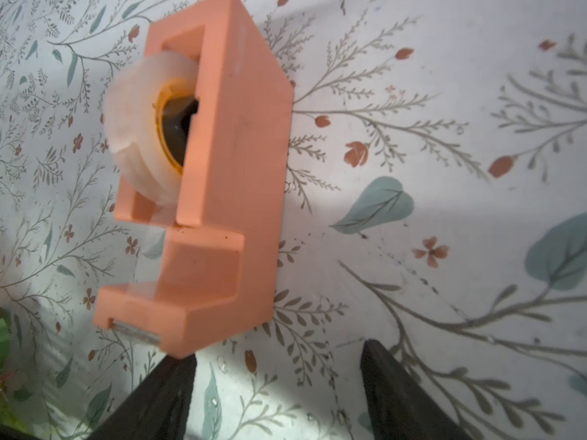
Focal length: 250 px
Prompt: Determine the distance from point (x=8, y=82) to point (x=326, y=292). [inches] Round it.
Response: ~20 inches

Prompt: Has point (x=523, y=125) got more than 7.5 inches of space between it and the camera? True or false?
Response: False

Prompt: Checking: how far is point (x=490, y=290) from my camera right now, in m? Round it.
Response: Somewhere near 0.09 meters.

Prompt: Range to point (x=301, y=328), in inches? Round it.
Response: It's 4 inches away.

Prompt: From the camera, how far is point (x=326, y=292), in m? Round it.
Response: Approximately 0.11 meters.

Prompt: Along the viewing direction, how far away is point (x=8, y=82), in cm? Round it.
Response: It's roughly 31 centimeters from the lens.

